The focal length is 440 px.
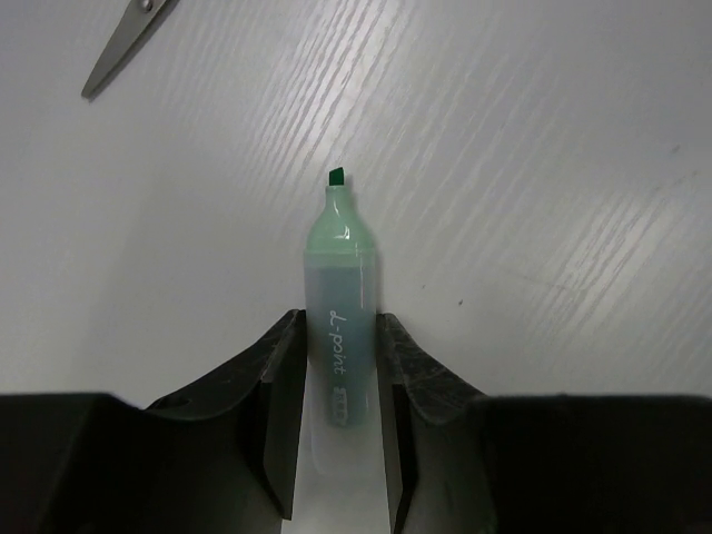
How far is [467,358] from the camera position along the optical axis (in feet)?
0.487

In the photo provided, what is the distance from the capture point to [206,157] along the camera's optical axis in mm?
152

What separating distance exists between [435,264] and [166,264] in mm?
97

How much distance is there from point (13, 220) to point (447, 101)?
0.547ft

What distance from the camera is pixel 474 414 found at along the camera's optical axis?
34mm

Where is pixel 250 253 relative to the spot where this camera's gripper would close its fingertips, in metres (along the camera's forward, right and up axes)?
(0.005, -0.032, 0.023)

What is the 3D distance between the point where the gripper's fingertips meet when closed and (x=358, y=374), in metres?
0.019

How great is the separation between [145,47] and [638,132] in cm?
16.6

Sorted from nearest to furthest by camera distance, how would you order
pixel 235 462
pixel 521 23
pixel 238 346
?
pixel 235 462 < pixel 521 23 < pixel 238 346

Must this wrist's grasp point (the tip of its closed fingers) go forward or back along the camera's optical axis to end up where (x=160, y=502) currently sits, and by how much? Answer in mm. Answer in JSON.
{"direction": "back", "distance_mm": 102}

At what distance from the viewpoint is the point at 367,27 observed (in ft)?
0.462

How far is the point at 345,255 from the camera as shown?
0.142m

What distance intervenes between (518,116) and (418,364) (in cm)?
9.0

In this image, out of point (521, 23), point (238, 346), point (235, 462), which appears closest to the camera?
point (235, 462)

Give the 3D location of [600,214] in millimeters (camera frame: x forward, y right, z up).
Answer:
(138, 77, 19)

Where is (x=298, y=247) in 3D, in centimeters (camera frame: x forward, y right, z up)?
(15.2, -2.1, 0.9)

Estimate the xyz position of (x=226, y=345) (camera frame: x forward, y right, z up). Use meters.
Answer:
(0.159, -0.049, -0.026)

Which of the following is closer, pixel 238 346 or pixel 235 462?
pixel 235 462

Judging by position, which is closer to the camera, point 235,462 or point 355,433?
point 235,462

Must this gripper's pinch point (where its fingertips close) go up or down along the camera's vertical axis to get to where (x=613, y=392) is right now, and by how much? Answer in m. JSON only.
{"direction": "down", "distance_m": 0.023}

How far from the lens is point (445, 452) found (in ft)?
0.146

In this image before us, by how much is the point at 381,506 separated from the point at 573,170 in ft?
0.438

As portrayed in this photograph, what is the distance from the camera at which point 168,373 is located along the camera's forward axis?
163mm

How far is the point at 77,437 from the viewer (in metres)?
0.034

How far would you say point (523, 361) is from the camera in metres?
0.146

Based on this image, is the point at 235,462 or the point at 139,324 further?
the point at 139,324

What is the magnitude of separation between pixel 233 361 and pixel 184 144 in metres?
0.091
